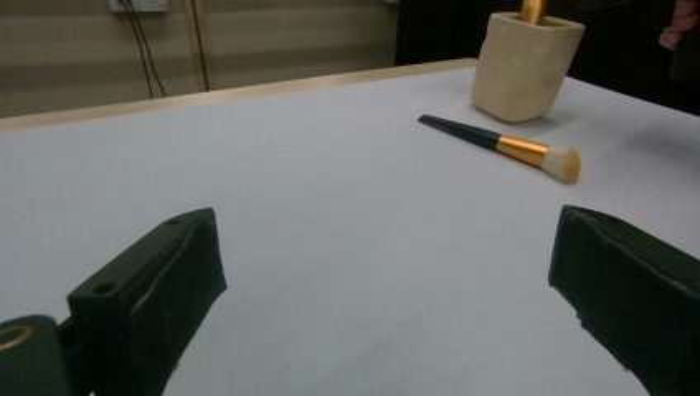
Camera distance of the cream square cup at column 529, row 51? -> 37.3 centimeters or so.
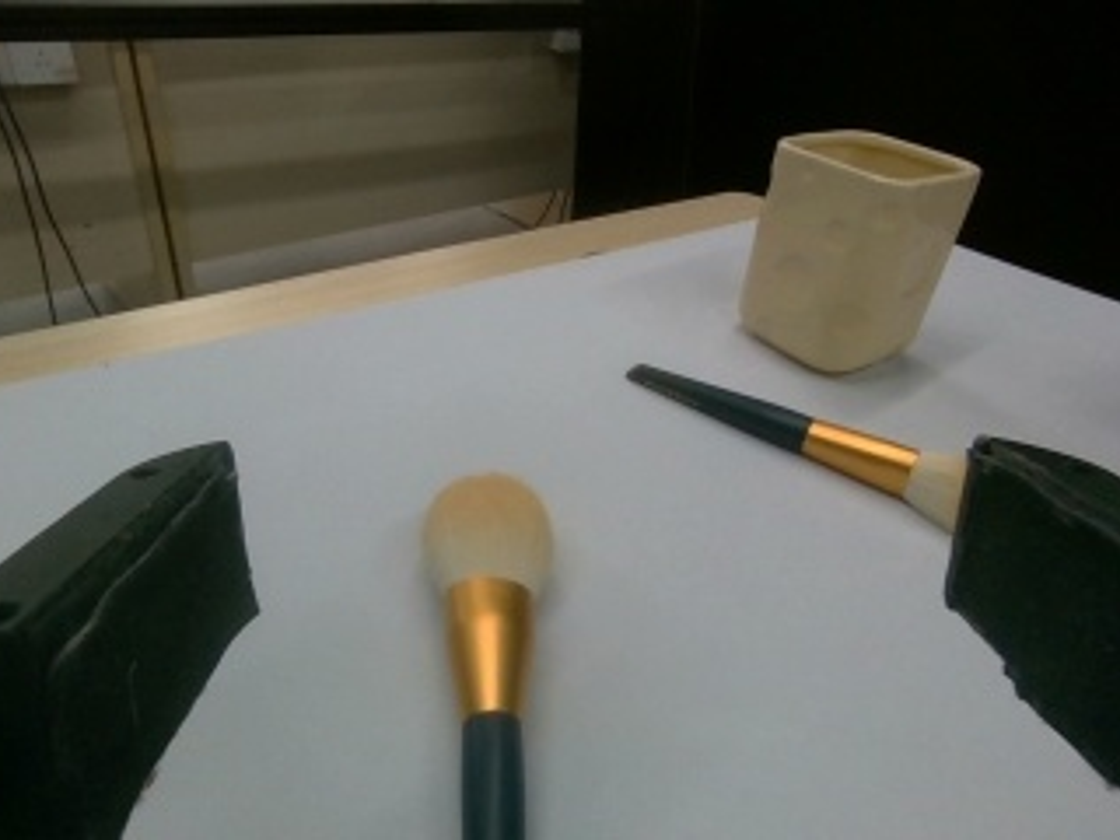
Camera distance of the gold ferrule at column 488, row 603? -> 23.1 centimeters or so.
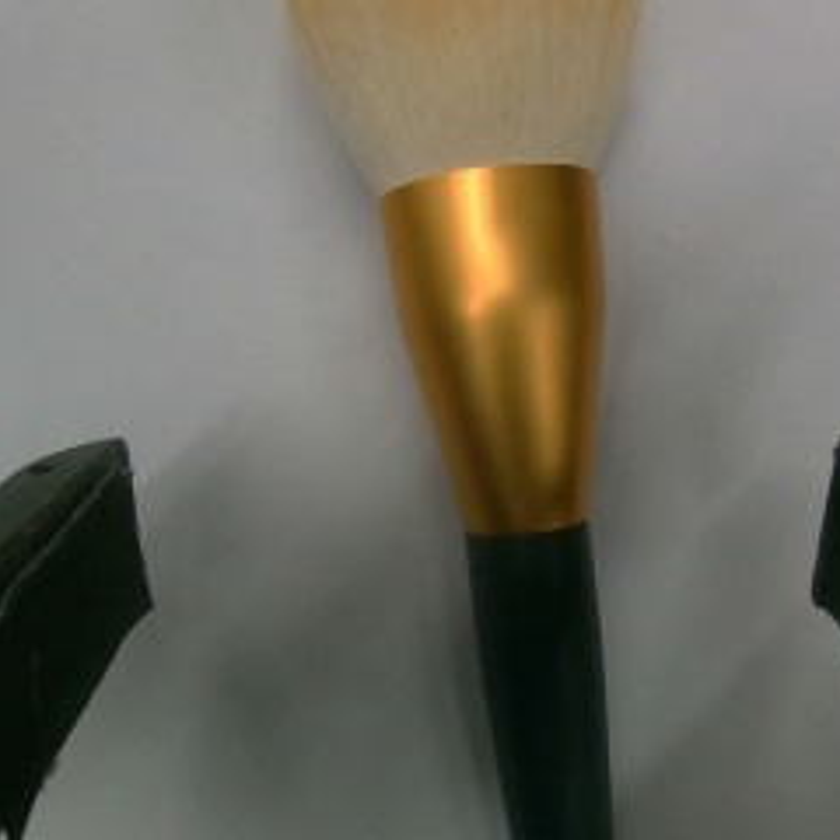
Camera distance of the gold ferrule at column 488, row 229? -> 9.2 centimeters or so.
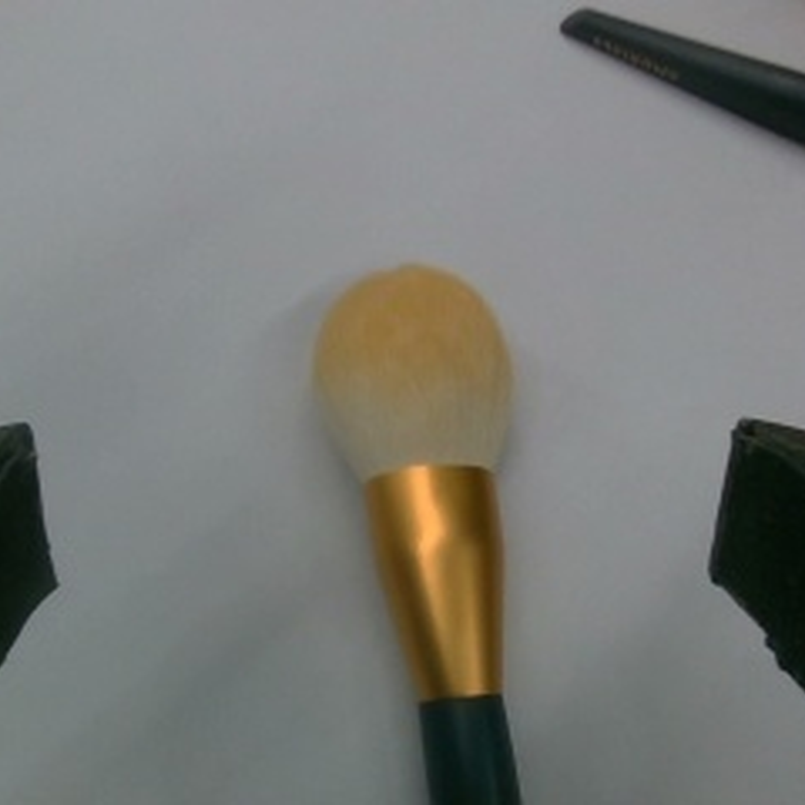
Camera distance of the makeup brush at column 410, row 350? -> 15.4 centimeters or so.
